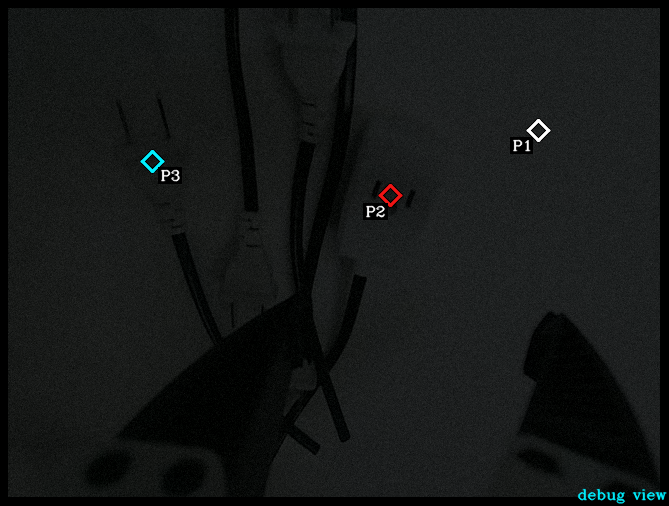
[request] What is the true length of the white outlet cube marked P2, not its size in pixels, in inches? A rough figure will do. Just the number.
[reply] 2
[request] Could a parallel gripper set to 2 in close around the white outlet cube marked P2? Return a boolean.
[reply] true
